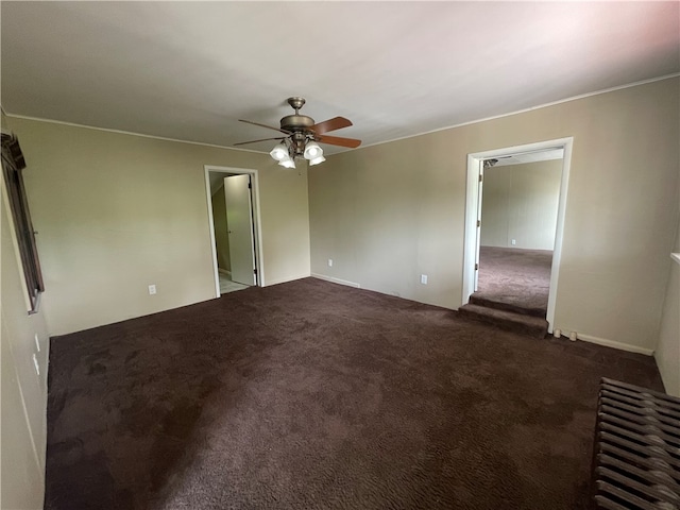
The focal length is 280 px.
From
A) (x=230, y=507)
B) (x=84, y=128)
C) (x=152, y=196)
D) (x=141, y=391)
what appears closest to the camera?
(x=230, y=507)

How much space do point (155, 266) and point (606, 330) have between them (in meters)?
5.19

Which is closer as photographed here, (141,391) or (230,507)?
(230,507)

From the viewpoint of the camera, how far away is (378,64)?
192 centimetres

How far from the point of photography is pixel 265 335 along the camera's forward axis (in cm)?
312

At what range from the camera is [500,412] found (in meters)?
1.88

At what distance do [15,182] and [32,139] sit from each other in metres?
0.70

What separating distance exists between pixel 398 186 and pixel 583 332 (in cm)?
267

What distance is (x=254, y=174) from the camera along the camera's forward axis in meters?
4.67

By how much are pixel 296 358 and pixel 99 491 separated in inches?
58.0

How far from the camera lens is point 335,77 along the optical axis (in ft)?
6.81

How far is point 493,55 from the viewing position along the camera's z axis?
183cm

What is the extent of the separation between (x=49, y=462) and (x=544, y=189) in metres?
9.05

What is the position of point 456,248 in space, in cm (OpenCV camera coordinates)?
(149, -9, 357)

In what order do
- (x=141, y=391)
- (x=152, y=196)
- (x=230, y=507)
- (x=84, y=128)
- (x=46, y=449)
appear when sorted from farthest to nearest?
(x=152, y=196), (x=84, y=128), (x=141, y=391), (x=46, y=449), (x=230, y=507)

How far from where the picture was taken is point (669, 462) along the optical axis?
1.02 meters

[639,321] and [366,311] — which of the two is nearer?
[639,321]

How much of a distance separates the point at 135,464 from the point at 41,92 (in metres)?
2.89

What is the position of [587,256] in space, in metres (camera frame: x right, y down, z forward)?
(2.37, 0.02, 2.68)

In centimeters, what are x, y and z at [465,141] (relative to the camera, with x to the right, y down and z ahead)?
(150, -135, 332)

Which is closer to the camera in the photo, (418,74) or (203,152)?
(418,74)

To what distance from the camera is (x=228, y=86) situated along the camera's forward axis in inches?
86.6

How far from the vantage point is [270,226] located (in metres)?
5.00
